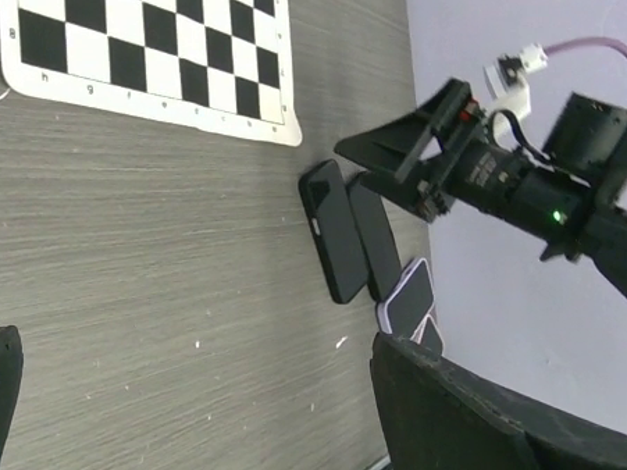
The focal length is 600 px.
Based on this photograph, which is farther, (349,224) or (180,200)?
(349,224)

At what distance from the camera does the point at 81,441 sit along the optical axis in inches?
14.78

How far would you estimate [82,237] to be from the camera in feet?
1.290

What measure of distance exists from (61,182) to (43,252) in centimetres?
5.0

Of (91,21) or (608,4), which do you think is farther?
(608,4)

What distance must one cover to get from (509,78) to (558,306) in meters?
0.405

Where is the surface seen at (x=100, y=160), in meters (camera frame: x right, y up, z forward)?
(-0.152, 0.054, 0.414)

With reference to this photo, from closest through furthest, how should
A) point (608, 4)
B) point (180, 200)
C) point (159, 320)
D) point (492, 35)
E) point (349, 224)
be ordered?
point (159, 320) → point (180, 200) → point (349, 224) → point (608, 4) → point (492, 35)

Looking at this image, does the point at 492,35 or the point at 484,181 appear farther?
the point at 492,35

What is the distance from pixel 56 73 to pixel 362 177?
36.6 cm

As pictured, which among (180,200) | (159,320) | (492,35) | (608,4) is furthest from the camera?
(492,35)

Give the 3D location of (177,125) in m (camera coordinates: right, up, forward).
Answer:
(-0.112, 0.090, 0.486)

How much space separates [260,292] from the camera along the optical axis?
562 mm

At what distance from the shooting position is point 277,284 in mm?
586

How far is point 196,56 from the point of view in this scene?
0.514m

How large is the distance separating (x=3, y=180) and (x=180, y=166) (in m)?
0.161

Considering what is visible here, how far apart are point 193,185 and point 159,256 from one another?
0.245 ft

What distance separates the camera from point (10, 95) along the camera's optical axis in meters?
0.356

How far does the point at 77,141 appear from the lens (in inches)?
15.67

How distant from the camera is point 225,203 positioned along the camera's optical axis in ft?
1.741

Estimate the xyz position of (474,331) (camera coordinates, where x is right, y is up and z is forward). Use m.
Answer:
(0.230, -0.143, 0.930)

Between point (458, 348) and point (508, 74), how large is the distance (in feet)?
1.570

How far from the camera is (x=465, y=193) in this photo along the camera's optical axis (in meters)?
0.575
